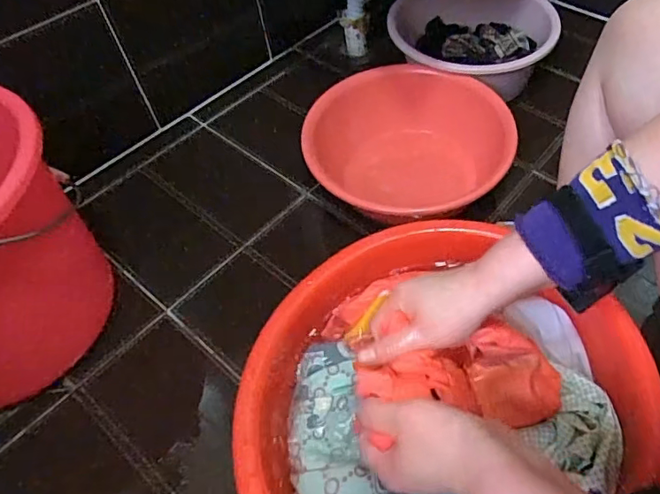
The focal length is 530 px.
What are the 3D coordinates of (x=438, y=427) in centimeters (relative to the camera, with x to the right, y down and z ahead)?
(7.1, 11.4, 34.4)

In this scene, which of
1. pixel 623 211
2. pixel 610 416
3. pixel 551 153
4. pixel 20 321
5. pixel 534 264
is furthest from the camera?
pixel 551 153

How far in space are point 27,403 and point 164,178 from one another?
0.446 m

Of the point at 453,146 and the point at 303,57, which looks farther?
the point at 303,57

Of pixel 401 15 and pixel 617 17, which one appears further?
pixel 401 15

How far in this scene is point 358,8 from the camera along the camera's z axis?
1109 millimetres

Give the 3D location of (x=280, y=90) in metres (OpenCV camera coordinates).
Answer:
(-0.104, -0.351, 1.167)

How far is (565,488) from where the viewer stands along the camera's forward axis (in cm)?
29.4

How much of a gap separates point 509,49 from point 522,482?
89.1cm

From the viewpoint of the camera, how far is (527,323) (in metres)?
0.509

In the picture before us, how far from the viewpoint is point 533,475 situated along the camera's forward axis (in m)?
0.299

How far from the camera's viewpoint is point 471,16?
1068 mm

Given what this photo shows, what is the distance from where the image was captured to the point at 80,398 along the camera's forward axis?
0.853 m

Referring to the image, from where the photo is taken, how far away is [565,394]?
18.52 inches

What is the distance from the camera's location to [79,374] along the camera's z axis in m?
0.859

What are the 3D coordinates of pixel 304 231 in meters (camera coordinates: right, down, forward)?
(-0.038, -0.031, 0.927)

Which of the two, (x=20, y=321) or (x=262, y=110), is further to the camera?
(x=262, y=110)

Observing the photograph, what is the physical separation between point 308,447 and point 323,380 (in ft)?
0.187

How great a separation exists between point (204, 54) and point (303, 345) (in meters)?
0.926

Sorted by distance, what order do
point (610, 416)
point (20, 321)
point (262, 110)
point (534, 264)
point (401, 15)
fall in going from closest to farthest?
point (534, 264) → point (610, 416) → point (20, 321) → point (401, 15) → point (262, 110)

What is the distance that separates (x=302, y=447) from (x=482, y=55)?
846 millimetres

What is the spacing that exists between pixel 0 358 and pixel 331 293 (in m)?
0.529

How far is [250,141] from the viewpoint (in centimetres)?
115.5
